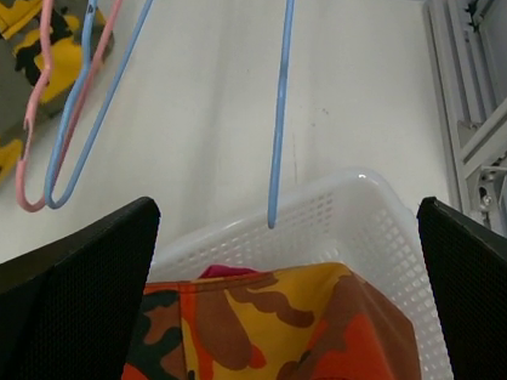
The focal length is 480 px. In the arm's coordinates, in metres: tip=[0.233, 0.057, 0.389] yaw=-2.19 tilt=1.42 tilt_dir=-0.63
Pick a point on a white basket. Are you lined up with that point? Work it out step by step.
White basket: at (386, 208)
Going straight down, the gripper lands at: (266, 339)
Error right in the image ~ 0.116 m
Error up in the image ~ 0.127 m
Image right, in the arm's axes = (cos(yaw), sin(yaw)) = (cos(-2.19), sin(-2.19)) = (-0.580, -0.814)
Image up, in the arm's axes = (-sin(yaw), cos(yaw)) = (0.814, -0.580)
Move = error right * image right + error up * image up = 0.116 * (-0.580, -0.814) + 0.127 * (0.814, -0.580) = (0.036, -0.168) m
Target = tip + move = (0.233, 0.057) + (0.036, -0.168) = (0.269, -0.111) m
Distance to move = sqrt(0.036**2 + (-0.168)**2) = 0.172 m
Lined up (within 0.02 m)? 0.172 >= 0.02, so no
